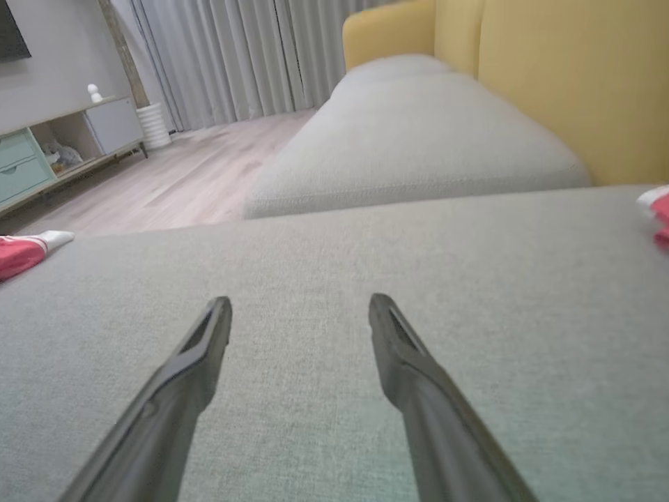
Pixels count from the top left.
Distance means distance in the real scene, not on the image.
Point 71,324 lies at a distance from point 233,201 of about 55.8 in.
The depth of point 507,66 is 40.9 in.
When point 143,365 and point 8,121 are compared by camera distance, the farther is point 8,121.
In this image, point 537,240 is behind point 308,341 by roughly 2.9 in.
